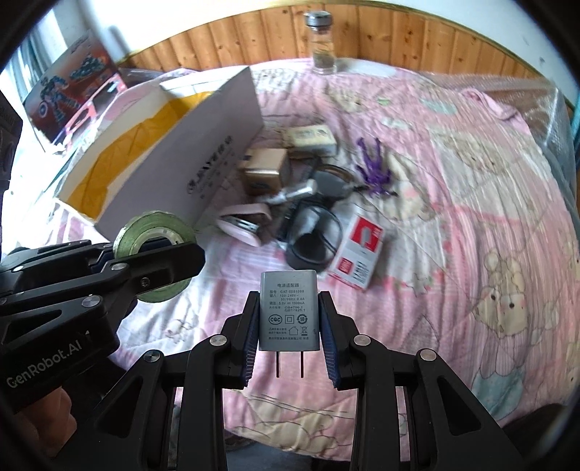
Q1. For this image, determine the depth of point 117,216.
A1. Approximately 16.0 centimeters.

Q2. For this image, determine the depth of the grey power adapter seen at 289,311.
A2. Approximately 10.5 centimeters.

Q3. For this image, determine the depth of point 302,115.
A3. Approximately 36.2 centimeters.

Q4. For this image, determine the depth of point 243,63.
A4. Approximately 55.9 centimeters.

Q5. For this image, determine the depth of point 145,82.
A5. Approximately 50.9 centimeters.

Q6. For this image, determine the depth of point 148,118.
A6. Approximately 34.0 centimeters.

